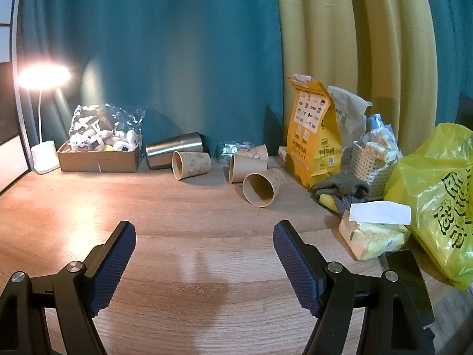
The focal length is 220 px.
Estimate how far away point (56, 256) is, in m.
0.281
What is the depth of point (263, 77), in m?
0.583
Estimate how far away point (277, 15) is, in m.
0.496
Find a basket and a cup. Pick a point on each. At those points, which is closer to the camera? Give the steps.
Basket: at (366, 167), depth ≈ 38.6 cm
Cup: at (261, 187), depth ≈ 46.6 cm
Comparison: 38.6 < 46.6
Answer: basket
